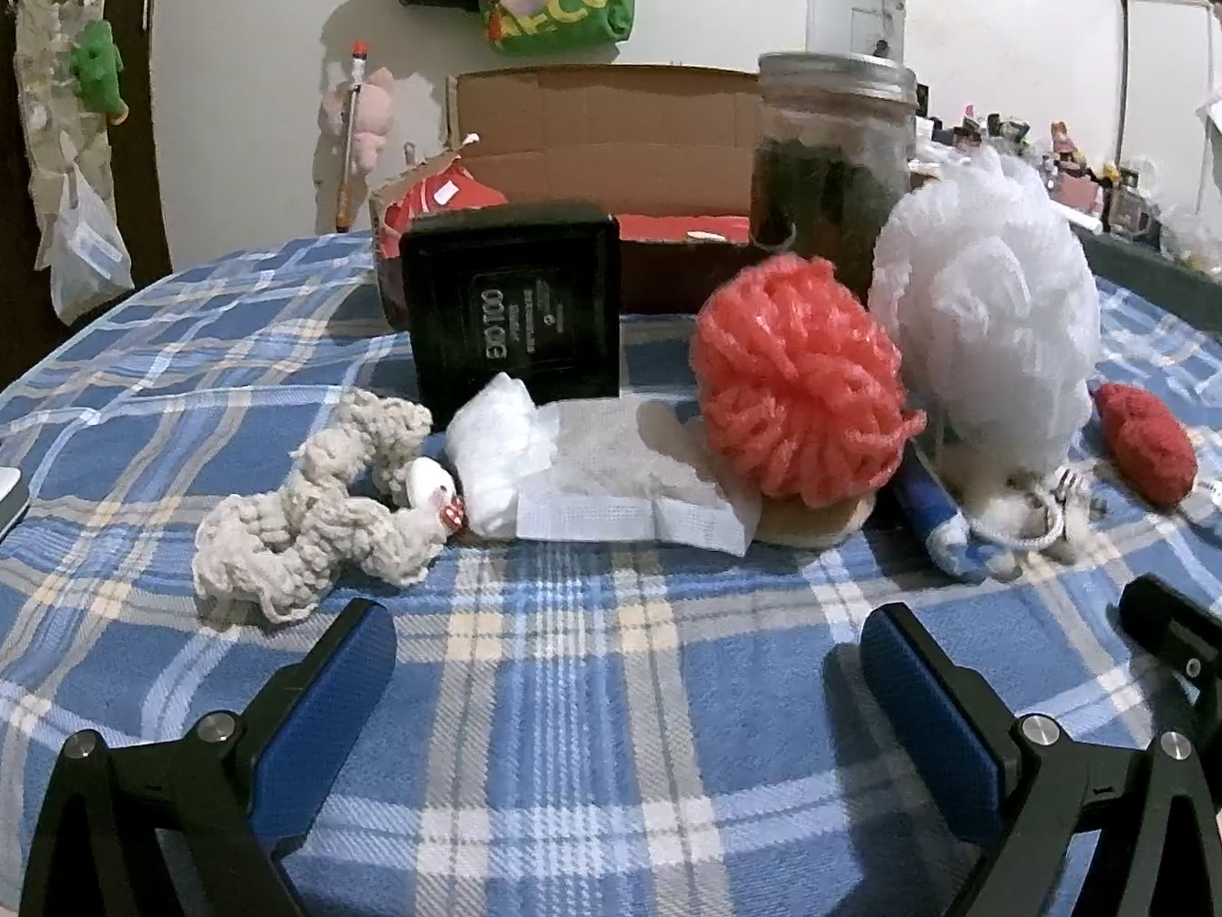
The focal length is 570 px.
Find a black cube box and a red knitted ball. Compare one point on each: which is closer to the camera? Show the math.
Black cube box: pixel (515, 288), depth ~ 16.7 cm
Red knitted ball: pixel (794, 366), depth ~ 11.9 cm
Comparison: 11.9 < 16.7
Closer to the camera: red knitted ball
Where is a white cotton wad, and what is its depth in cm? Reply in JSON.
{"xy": [983, 292], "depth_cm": 11.0}
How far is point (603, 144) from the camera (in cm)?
43.6
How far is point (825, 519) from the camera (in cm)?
13.7
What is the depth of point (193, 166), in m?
1.04
